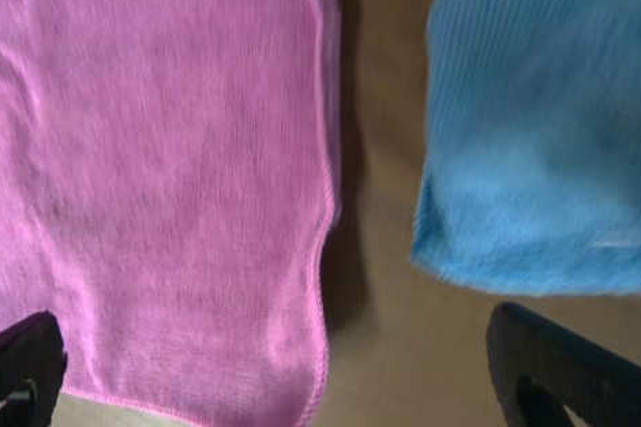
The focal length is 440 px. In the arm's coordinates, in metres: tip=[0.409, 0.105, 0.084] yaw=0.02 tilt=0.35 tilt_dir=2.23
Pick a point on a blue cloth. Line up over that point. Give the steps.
Blue cloth: pixel (561, 210)
Going straight down, the gripper lands at: (312, 230)
Offset right in the picture ≈ 0.075 m
Offset up in the picture ≈ 0.021 m
Picture right, in the arm's axes = (cos(yaw), sin(yaw)) = (cos(0.02), sin(0.02)) = (1.000, 0.020)
Picture up, in the arm's axes = (-sin(yaw), cos(yaw)) = (-0.020, 1.000)
Move = offset right × picture right + offset up × picture up = 0.075 × (1.000, 0.020) + 0.021 × (-0.020, 1.000) = (0.075, 0.023) m
Goal = tip + move = (0.409, 0.105) + (0.075, 0.023) = (0.484, 0.128) m
Distance to move = √(0.075² + 0.023²) = 0.078 m
Lined up to begin with (within 0.02 m)? 0.078 ≥ 0.02, so no
